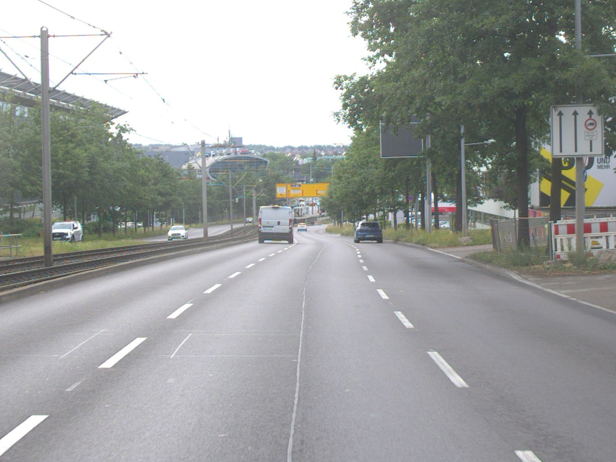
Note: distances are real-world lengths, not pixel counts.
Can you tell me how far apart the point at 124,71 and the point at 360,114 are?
82.6 ft

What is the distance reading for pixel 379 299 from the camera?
2276 centimetres

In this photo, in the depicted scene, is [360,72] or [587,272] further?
[360,72]

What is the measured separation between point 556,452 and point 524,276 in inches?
895

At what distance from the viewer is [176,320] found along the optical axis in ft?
59.6

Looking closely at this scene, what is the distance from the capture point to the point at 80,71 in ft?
136

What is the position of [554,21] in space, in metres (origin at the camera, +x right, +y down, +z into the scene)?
(7.33, -6.16, 39.47)

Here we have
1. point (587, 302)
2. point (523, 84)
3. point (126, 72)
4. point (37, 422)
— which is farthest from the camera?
point (126, 72)

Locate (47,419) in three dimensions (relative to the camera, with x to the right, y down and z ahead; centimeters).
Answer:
(-188, 135, 960)

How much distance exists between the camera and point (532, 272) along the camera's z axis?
102 feet

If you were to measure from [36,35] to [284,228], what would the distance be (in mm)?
38356

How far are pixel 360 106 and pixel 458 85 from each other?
3251 centimetres

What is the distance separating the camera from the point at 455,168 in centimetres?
7661

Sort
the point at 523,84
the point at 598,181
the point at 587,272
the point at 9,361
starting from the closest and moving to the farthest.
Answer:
the point at 9,361
the point at 587,272
the point at 523,84
the point at 598,181

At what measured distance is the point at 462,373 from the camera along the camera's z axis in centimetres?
1247

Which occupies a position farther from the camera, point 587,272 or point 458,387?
point 587,272

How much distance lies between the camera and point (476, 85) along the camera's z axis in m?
32.9

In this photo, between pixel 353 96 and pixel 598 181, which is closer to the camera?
pixel 353 96

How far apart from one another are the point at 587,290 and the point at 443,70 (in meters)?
11.9

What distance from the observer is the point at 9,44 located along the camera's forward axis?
41439 millimetres

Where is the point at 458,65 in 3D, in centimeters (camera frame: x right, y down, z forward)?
(402, -440, 3546)

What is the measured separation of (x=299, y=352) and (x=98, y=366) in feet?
7.87

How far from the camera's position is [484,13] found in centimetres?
3473
